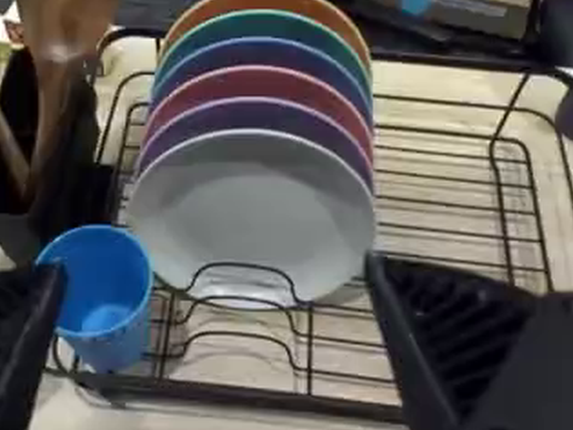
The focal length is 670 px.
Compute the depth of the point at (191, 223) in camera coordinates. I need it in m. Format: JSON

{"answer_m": 0.487}

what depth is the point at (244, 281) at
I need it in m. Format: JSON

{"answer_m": 0.525}

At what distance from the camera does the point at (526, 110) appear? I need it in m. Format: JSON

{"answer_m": 0.684}

